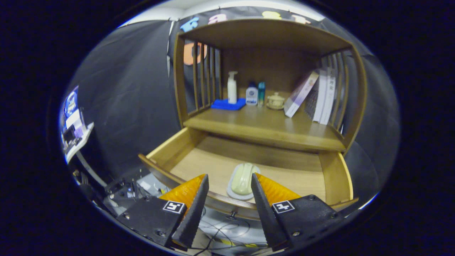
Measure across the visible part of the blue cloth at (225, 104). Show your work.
Real span: about 16.3 cm
Edge pixels: (211, 105), (245, 103)
Span in the image = sqrt((245 - 211)^2 + (105 - 103)^2) = 34 px
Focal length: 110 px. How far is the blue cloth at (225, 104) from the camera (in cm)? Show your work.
Depth = focal length * real span / span in the image = 110 * 16.3 / 34 = 52.7 cm
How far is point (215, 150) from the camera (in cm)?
41.8
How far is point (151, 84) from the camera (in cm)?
82.4
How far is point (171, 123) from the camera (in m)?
1.158
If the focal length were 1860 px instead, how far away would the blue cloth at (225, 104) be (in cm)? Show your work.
Depth = focal length * real span / span in the image = 1860 * 16.3 / 34 = 891.7 cm
